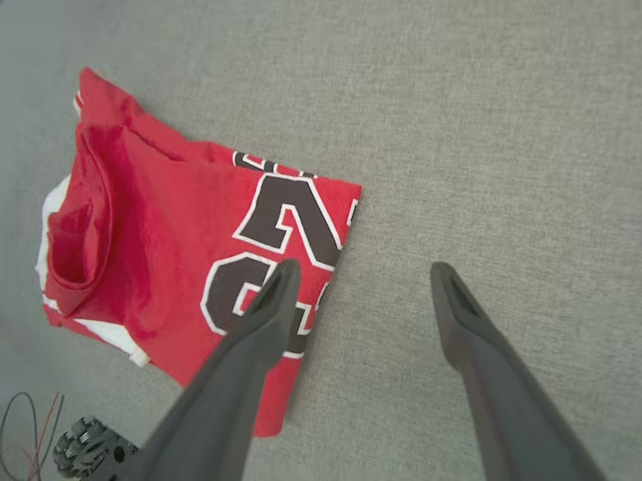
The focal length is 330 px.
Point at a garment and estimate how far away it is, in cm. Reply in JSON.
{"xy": [176, 216], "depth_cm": 19.6}
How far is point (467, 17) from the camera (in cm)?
18.0
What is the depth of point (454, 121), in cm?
17.3
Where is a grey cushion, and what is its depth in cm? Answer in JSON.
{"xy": [550, 131], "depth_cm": 15.8}
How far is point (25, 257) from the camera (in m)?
0.301
